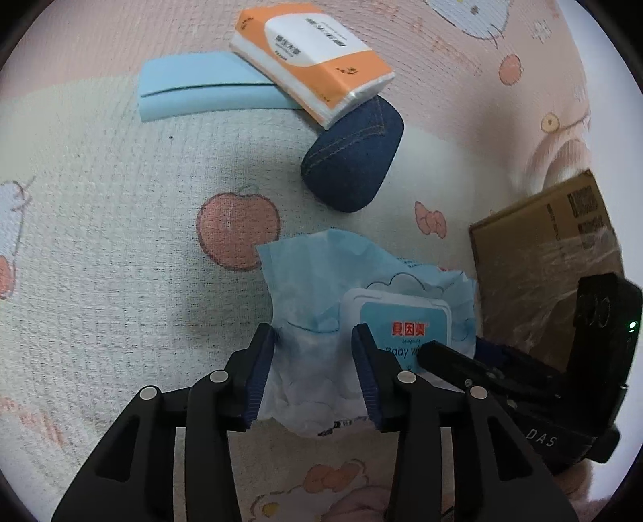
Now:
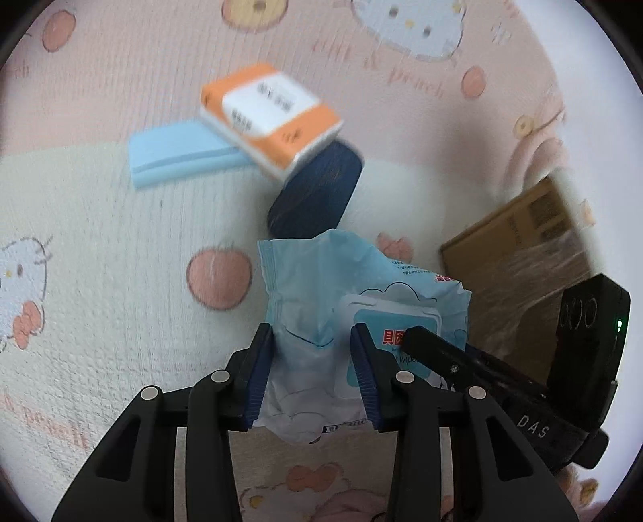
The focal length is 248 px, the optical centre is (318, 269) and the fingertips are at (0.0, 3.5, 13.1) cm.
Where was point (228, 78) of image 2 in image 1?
[269, 8]
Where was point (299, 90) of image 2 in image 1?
[348, 32]
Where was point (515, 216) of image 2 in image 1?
[552, 203]
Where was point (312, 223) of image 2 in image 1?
[357, 176]
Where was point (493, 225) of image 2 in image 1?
[529, 210]
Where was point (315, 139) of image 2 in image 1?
[369, 82]
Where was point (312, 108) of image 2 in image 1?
[365, 51]
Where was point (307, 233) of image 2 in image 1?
[351, 186]
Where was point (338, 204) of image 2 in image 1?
[382, 161]
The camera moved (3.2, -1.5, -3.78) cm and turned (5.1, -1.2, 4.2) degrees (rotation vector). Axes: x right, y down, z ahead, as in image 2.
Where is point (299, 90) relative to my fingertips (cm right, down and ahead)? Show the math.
In image 1: (348, 32)
Lens distortion: too large to triangulate
Estimated depth ≈ 18.8 cm
Right of the camera ≈ -1.8 cm
Down from the camera ≈ -16.9 cm
Offset = (right, down, depth) − fingertips = (-1.8, -16.9, 18.8) − (0.0, 3.5, 13.1) = (-1.8, -20.4, 5.7) cm
Between the fingers? no
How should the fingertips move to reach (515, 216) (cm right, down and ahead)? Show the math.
In image 1: (552, 203)
Lens distortion: too large to triangulate
Estimated depth ≈ 21.4 cm
Right of the camera ≈ 22.6 cm
Down from the camera ≈ -6.2 cm
Offset = (right, down, depth) − fingertips = (22.6, -6.2, 21.4) − (0.0, 3.5, 13.1) = (22.6, -9.7, 8.3) cm
Between the fingers? no
